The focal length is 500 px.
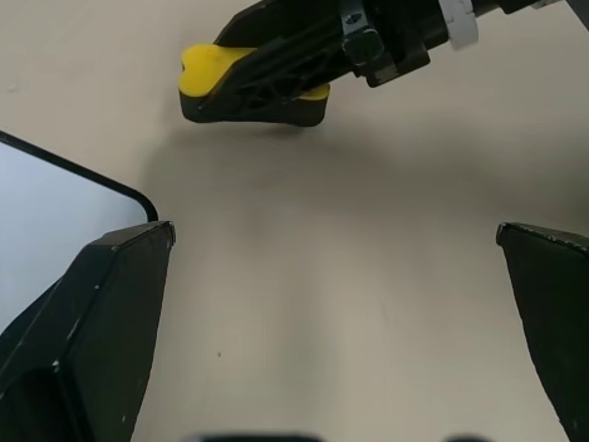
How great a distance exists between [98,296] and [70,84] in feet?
0.89

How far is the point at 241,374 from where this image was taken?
0.19 meters

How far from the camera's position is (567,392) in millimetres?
80

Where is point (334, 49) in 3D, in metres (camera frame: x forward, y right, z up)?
(0.178, 0.015, 0.063)

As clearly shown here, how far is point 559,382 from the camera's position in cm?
8.2

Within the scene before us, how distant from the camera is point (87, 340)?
6.4cm

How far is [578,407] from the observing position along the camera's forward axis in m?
0.08

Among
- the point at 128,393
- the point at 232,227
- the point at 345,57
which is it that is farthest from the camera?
the point at 232,227

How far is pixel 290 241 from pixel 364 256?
0.04 metres

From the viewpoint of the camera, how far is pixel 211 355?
19.7cm

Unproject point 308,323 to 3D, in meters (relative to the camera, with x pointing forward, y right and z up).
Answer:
(0.208, 0.006, -0.043)

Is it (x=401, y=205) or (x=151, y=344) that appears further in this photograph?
(x=401, y=205)

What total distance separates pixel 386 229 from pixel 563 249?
15.4 centimetres

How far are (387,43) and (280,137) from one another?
9.4 centimetres

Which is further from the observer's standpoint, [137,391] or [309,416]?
[309,416]

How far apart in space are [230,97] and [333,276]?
0.295 feet

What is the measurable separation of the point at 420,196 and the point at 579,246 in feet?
0.56

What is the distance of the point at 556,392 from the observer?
0.08 m

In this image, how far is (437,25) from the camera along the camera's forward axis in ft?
0.60

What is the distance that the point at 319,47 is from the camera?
0.582ft

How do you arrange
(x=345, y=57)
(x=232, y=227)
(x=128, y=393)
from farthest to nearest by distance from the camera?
(x=232, y=227)
(x=345, y=57)
(x=128, y=393)

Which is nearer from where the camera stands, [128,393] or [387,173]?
[128,393]

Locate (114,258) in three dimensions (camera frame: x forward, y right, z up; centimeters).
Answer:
(7.3, -2.7, -0.5)
